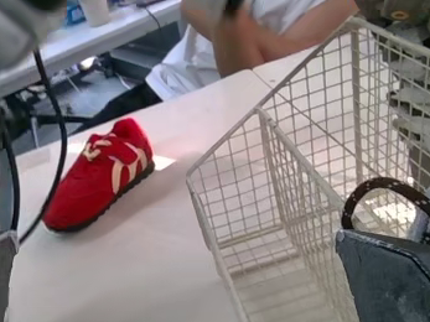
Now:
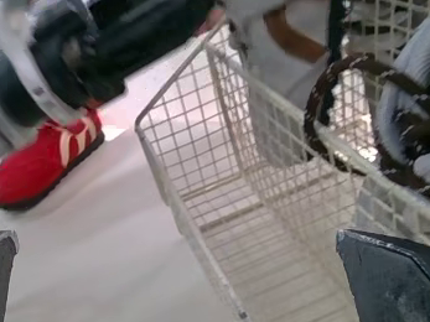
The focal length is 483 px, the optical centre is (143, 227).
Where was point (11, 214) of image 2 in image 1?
[60, 235]
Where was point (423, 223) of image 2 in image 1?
out of view
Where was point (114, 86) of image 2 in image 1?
moved
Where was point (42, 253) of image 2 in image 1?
[87, 277]
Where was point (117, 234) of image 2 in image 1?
[158, 268]
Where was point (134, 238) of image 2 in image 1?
[174, 274]
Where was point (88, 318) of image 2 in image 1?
out of view
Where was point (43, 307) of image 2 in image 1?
out of view
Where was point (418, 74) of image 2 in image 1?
out of view
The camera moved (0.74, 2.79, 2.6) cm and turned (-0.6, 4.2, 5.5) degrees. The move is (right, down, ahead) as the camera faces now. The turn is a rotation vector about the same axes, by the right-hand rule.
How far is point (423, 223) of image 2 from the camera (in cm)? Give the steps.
Match in image 1: out of view, so can't triangulate
Estimated depth ≈ 15.1 cm
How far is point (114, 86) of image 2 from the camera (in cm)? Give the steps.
Match in image 1: it moved, so can't triangulate
Estimated depth ≈ 27.0 cm
